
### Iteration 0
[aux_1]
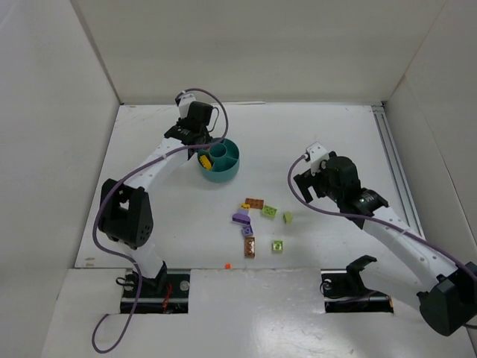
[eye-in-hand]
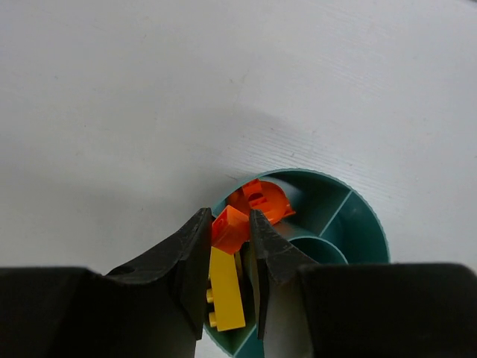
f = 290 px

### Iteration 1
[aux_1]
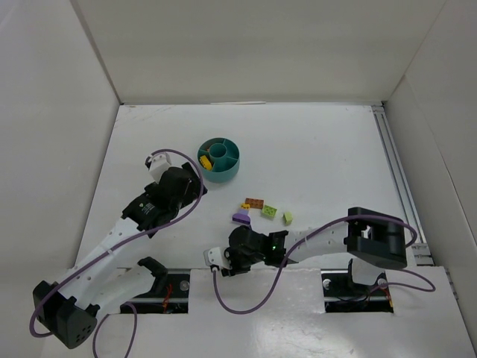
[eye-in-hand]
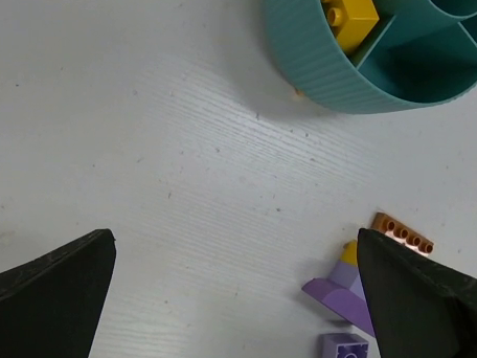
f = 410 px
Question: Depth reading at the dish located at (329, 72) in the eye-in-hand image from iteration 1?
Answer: 24.4 cm

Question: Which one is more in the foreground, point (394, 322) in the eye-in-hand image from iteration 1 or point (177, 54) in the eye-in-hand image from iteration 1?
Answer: point (394, 322) in the eye-in-hand image from iteration 1

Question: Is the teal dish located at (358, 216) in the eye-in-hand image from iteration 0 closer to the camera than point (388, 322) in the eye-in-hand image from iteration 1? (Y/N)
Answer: N

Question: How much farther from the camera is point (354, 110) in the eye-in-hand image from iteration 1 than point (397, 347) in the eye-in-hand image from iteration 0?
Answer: 25.5 cm

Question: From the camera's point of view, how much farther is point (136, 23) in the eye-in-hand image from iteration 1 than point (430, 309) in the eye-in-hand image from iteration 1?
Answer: 18.9 cm

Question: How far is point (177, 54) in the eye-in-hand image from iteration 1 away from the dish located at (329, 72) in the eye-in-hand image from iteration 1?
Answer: 10.8 cm

